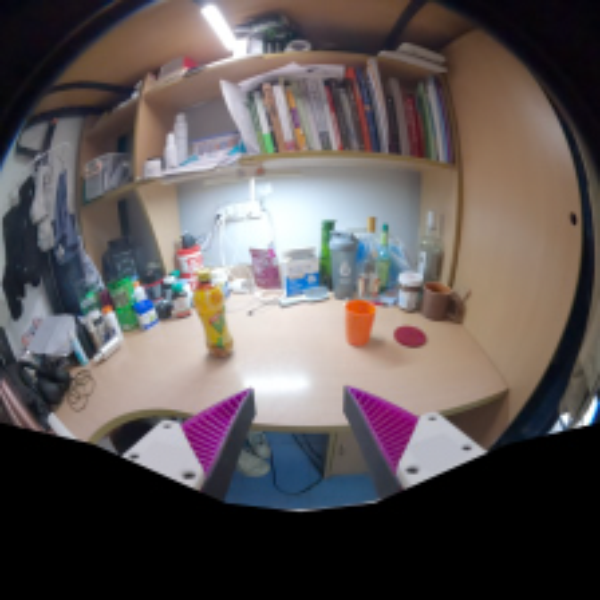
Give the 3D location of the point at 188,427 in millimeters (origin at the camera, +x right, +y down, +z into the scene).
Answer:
(-54, 62, 90)

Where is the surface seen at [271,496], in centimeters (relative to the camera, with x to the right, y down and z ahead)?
(-14.7, 98.5, 83.0)

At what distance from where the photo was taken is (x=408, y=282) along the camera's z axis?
0.656m

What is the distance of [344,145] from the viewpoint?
534 mm

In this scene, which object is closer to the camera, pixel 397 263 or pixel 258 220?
pixel 397 263

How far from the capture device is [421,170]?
68.2cm

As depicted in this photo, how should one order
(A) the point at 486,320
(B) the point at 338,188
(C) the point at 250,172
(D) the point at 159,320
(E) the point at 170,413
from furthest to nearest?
(B) the point at 338,188 > (D) the point at 159,320 > (C) the point at 250,172 > (A) the point at 486,320 > (E) the point at 170,413

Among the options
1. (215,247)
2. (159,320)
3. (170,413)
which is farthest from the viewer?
(215,247)

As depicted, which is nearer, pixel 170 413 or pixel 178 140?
pixel 170 413

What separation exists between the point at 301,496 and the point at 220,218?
136.0 cm

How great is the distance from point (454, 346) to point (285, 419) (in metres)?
0.463

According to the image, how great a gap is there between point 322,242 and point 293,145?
36.0cm

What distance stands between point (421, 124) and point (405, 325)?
61.7cm

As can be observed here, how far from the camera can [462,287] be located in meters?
0.594

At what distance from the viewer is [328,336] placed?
60.4 centimetres

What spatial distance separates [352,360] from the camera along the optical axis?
515 millimetres

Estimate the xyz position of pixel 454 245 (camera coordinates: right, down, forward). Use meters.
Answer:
(0.464, -0.163, 0.587)

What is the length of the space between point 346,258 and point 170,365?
1.951 feet

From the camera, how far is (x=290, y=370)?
495 mm

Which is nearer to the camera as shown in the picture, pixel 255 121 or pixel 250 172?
pixel 255 121

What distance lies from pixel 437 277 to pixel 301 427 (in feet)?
2.121

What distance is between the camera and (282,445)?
3.719ft

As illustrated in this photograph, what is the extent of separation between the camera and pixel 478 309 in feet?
1.684
